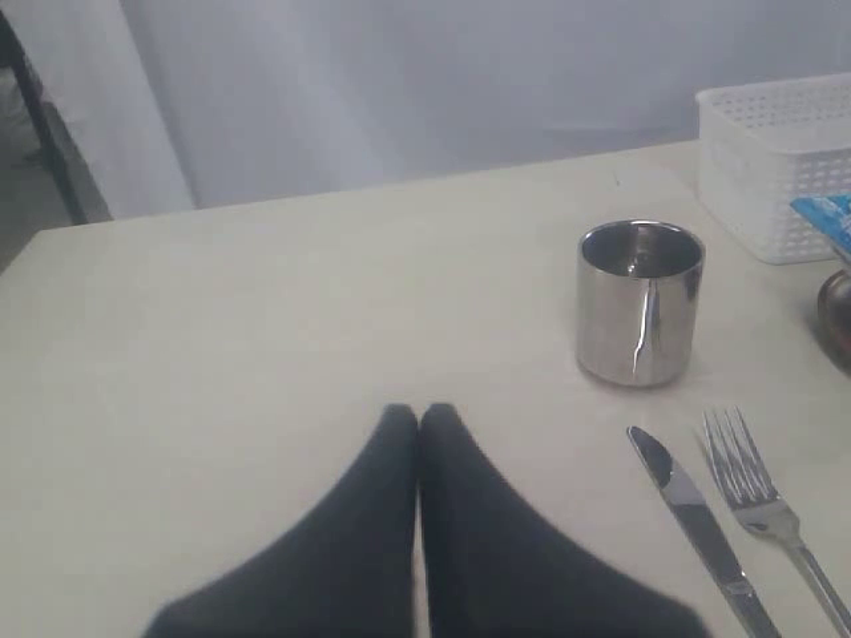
In the real world, the longest dimension of the steel cup is about 0.095m.
Edge to edge, the steel cup spans 0.062m.
The distance from the camera to the steel cup is 0.337m.
